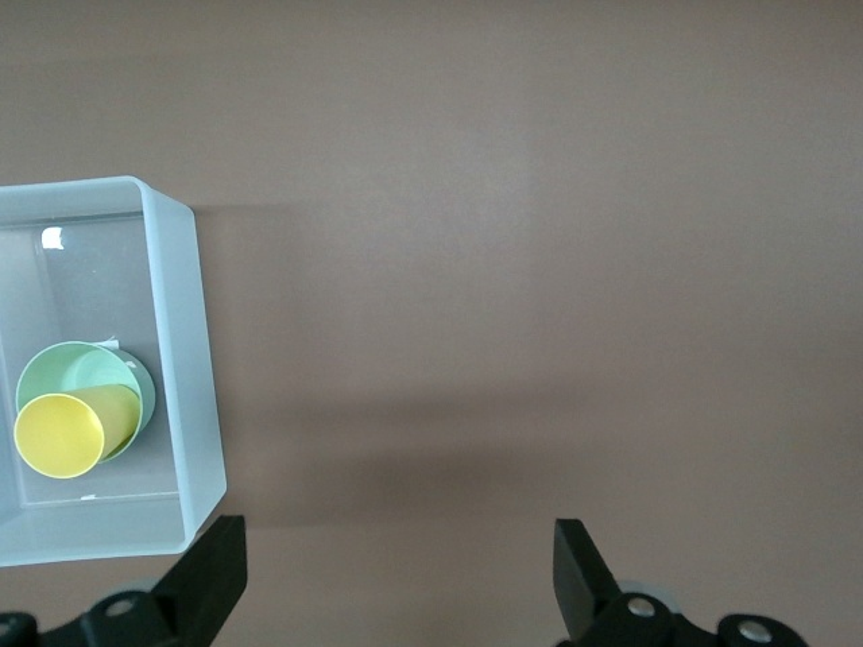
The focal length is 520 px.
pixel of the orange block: orange block not found
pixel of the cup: (61, 434)
